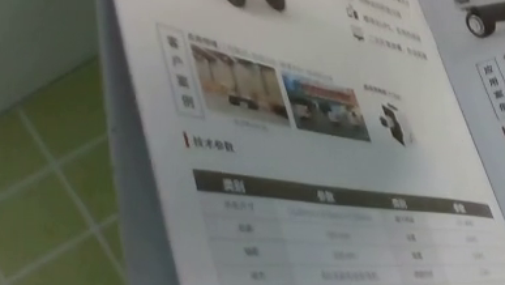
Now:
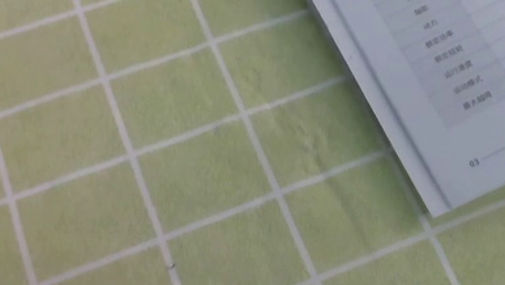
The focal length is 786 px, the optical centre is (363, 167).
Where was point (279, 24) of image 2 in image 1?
out of view
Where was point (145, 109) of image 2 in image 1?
out of view
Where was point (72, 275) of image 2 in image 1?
out of view
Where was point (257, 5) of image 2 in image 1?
out of view
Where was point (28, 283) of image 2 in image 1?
out of view
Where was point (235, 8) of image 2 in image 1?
out of view
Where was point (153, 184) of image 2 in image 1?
out of view
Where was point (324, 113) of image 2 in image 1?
out of view
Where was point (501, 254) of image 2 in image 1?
out of view
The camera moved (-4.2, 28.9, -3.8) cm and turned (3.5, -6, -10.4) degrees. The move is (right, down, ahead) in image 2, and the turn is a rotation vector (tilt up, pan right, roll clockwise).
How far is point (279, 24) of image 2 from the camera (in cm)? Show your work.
Match in image 1: out of view, so can't triangulate
Estimated depth ~ 36.4 cm
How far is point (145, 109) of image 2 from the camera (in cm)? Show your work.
Match in image 1: out of view, so can't triangulate
Estimated depth ~ 34.3 cm
